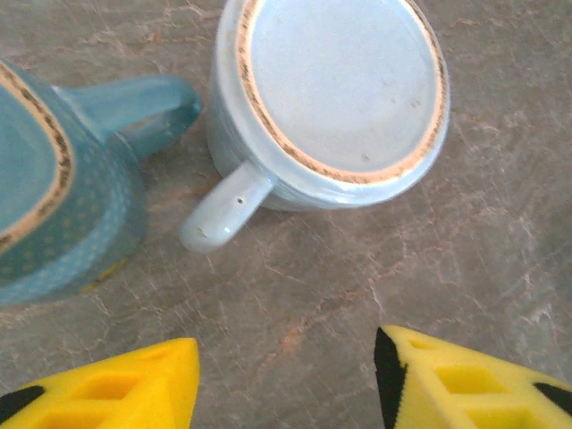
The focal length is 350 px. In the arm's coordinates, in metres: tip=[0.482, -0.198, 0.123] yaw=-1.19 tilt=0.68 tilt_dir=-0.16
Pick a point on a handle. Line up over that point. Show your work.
Handle: pixel (231, 203)
Spot straight below the gripper: (214, 302)
Gap right in the image: about -0.008 m (measured in the arm's xy plane; from this camera angle, the point appears right of the landing spot)
Gap up in the image: about 0.043 m
Image right, in the arm's axes = (cos(yaw), sin(yaw)) = (cos(-1.19), sin(-1.19)) = (0.372, -0.928)
Image up, in the arm's axes = (-sin(yaw), cos(yaw)) = (0.928, 0.372)
Move = gap right * image right + gap up * image up = -0.008 * (0.372, -0.928) + 0.043 * (0.928, 0.372) = (0.037, 0.023) m
Target = tip + move = (0.482, -0.198) + (0.037, 0.023) = (0.519, -0.175) m
Length of the move = sqrt(0.037^2 + 0.023^2) = 0.044 m
Lined up already (within 0.02 m)? 0.044 >= 0.02, so no
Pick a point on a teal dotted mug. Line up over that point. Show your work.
Teal dotted mug: pixel (72, 189)
Spot straight below the gripper: (214, 302)
Gap right in the image: about -0.052 m
Gap up in the image: about 0.040 m
Image right, in the arm's axes = (cos(yaw), sin(yaw)) = (cos(-1.19), sin(-1.19)) = (0.372, -0.928)
Image up, in the arm's axes = (-sin(yaw), cos(yaw)) = (0.928, 0.372)
Move = gap right * image right + gap up * image up = -0.052 * (0.372, -0.928) + 0.040 * (0.928, 0.372) = (0.018, 0.063) m
Target = tip + move = (0.482, -0.198) + (0.018, 0.063) = (0.500, -0.135) m
Length of the move = sqrt(0.018^2 + 0.063^2) = 0.066 m
Lined up already (within 0.02 m)? 0.066 >= 0.02, so no
